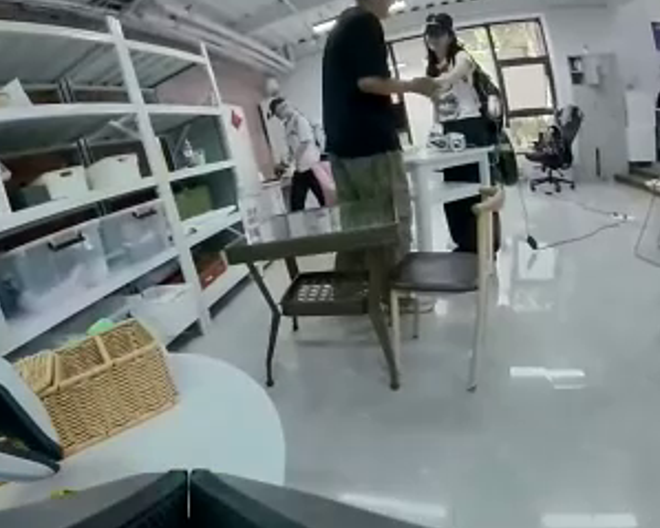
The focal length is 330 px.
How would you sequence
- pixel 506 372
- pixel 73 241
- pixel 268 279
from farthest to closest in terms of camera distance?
1. pixel 268 279
2. pixel 506 372
3. pixel 73 241

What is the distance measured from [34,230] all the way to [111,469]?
1.743 meters

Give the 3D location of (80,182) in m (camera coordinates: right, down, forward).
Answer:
(-1.136, -0.443, 1.279)

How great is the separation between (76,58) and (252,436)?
7.276ft

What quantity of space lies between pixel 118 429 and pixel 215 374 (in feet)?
0.485

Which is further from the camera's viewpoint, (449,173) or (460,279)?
(449,173)

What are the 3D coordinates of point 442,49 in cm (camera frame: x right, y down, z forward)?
(79.4, -135.6, 212.5)

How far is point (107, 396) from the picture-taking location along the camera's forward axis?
11.16 inches

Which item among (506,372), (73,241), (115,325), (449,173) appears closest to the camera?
(115,325)

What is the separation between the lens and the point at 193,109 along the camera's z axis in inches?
84.21

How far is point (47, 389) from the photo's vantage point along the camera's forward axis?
0.772 ft

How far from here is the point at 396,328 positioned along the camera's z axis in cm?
135.2

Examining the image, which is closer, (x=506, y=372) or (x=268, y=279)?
(x=506, y=372)

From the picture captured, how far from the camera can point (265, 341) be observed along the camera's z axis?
5.899 ft

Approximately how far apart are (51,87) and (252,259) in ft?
6.075

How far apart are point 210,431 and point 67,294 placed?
4.022ft

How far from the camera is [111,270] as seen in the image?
1.315 meters

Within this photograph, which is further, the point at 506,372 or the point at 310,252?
the point at 506,372

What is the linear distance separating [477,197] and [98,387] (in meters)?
2.336

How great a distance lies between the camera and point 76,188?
1247mm

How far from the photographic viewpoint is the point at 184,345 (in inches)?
71.52

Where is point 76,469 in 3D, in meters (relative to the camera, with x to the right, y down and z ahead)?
(-0.251, 0.217, 0.234)

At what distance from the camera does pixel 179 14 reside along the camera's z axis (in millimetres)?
2584
